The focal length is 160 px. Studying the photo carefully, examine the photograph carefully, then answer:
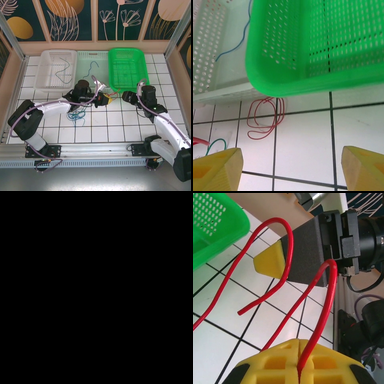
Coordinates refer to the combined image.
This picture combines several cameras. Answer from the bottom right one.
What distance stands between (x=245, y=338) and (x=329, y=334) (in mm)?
216

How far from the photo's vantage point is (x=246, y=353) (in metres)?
0.251

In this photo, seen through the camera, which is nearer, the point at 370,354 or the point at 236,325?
the point at 236,325

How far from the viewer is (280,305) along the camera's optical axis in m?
0.355

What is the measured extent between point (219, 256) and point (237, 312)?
0.137 metres

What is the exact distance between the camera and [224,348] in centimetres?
23.8

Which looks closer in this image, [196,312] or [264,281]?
[196,312]

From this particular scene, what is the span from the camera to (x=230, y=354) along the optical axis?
23.7 centimetres

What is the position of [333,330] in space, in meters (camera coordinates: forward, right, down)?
(0.406, 0.117, 0.110)

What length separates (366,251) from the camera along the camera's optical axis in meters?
0.166

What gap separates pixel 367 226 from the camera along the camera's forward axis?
0.166 metres

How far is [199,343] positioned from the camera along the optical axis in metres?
0.225

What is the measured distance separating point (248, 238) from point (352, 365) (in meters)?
0.436

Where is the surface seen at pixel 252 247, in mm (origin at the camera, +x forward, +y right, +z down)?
(425, -95, -110)

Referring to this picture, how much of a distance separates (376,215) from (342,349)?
43.1 centimetres

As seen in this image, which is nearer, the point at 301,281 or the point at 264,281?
the point at 301,281

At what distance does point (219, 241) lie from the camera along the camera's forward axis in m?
0.225
